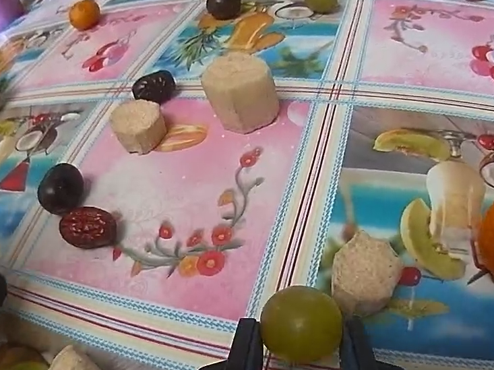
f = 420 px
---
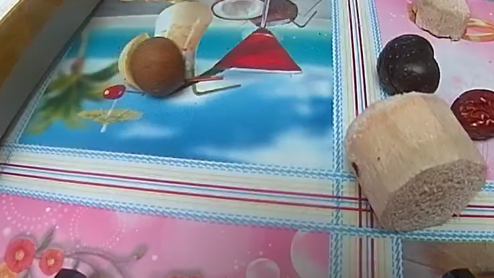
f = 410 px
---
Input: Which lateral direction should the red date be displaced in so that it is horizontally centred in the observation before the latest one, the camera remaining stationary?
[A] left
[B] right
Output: B
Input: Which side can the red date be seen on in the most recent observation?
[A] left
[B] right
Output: B
